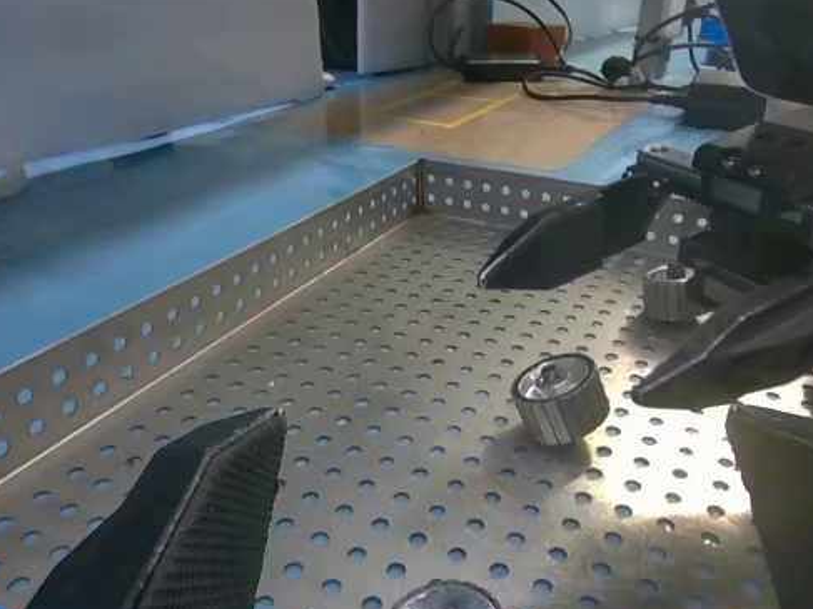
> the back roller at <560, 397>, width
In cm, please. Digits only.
3.4
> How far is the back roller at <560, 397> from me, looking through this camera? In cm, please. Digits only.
25.4
